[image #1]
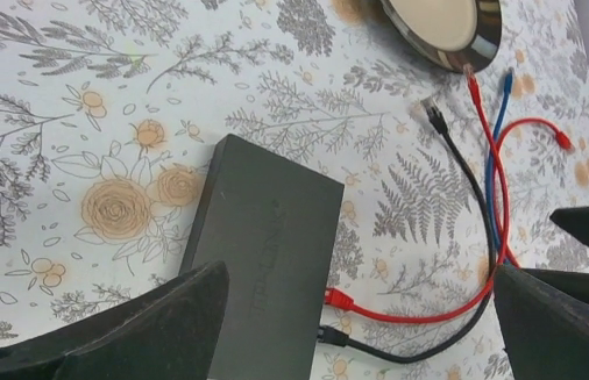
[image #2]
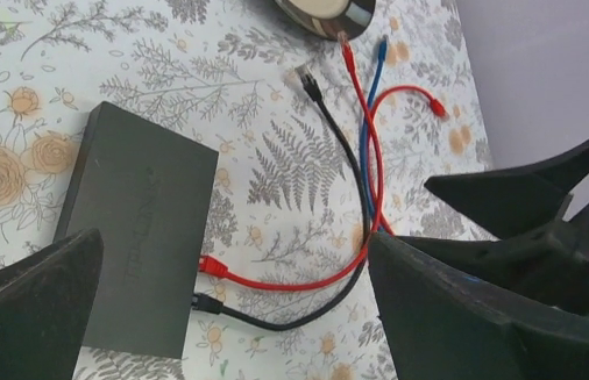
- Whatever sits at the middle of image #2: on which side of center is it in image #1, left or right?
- Right.
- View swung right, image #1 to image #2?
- Yes.
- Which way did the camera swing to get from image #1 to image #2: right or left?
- Right.
